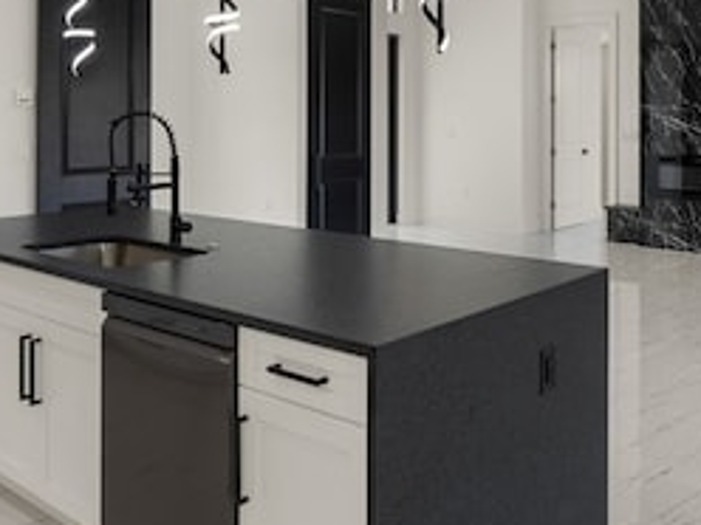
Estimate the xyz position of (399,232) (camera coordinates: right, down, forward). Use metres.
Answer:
(0.56, -0.35, 9.42)

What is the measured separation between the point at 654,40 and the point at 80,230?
6.13m

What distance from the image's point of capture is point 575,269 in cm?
243

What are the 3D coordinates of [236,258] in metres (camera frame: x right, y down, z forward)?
(-0.35, -0.03, 2.80)

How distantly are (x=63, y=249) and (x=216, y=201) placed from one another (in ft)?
13.7

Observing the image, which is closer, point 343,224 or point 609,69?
point 343,224

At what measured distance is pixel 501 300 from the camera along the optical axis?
2104 mm

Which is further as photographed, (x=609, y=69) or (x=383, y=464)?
(x=609, y=69)

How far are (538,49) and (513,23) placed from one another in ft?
1.34

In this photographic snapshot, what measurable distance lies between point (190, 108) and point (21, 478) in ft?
15.0

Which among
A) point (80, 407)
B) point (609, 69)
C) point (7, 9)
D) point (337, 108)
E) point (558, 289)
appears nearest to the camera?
point (558, 289)

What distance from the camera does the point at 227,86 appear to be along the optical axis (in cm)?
740

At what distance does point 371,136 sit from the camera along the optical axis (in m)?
7.00

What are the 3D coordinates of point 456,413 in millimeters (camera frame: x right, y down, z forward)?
(239, 320, 1950)

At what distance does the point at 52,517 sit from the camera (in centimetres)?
302

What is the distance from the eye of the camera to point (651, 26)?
7760mm

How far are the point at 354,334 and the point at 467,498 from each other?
0.49 meters

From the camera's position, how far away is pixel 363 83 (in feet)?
22.3

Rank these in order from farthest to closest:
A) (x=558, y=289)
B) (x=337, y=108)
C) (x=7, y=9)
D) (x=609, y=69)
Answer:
(x=609, y=69) → (x=337, y=108) → (x=7, y=9) → (x=558, y=289)

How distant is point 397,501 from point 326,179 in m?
4.93

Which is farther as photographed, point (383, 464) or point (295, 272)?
point (295, 272)

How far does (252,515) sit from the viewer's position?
2.10 meters

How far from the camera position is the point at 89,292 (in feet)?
8.45
